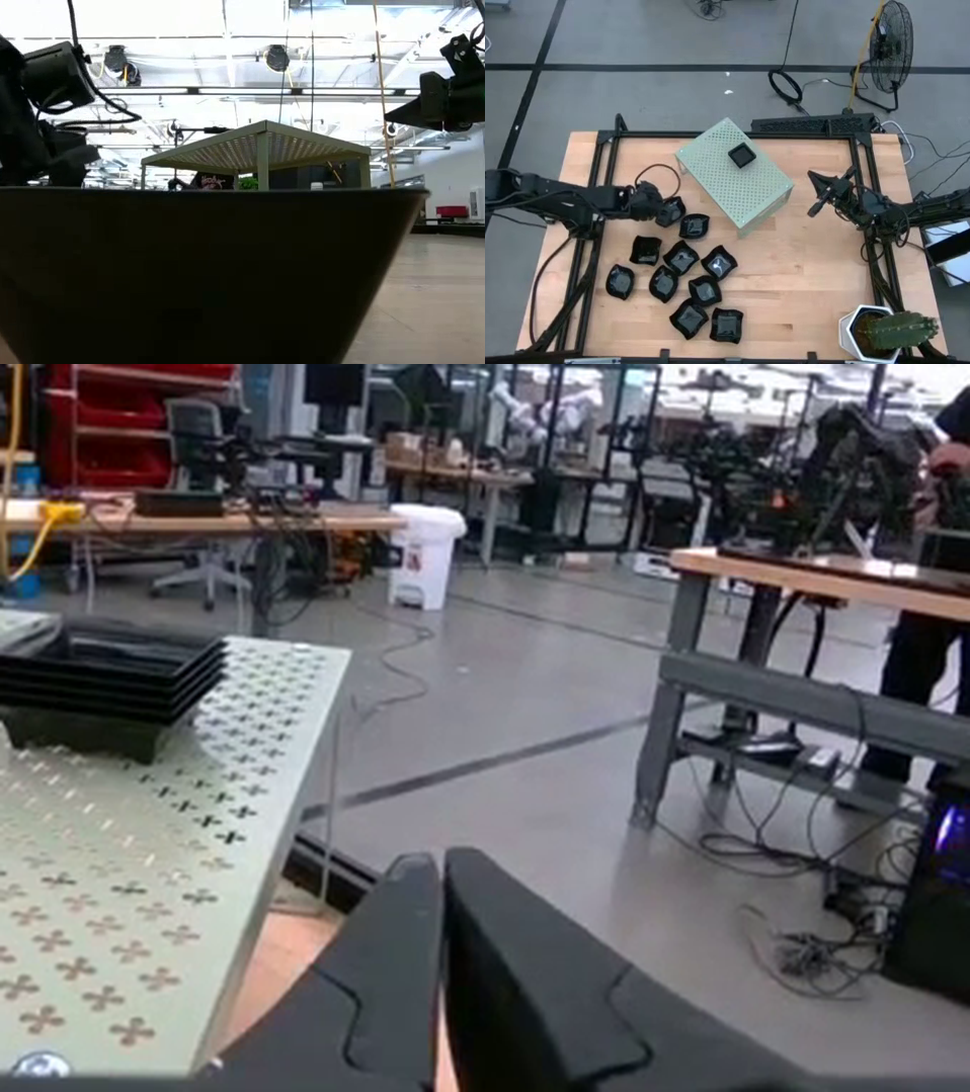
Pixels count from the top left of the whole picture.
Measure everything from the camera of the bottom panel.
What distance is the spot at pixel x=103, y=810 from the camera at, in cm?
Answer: around 22.5 cm
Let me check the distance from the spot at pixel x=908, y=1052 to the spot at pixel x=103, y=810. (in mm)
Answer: around 2170 mm
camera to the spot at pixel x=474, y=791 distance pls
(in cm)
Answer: around 292.0 cm
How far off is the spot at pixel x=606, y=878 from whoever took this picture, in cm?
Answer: around 254.1 cm
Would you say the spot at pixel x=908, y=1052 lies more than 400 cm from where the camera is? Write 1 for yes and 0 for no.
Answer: 0
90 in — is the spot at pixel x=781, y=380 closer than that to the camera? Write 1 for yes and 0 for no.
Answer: 0
